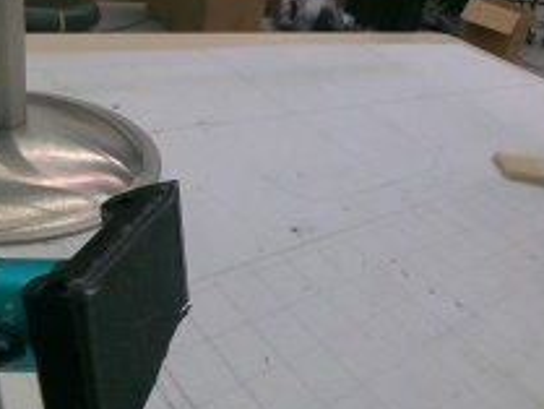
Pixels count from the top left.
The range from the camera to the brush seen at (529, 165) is 0.424 metres.
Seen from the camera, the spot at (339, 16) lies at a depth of 2.597 metres.
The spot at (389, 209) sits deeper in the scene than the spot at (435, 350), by 0.090 metres.
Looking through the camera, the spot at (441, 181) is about 0.374 metres away.
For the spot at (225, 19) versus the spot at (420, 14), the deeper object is the spot at (225, 19).
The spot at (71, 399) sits 0.070 metres from the camera.
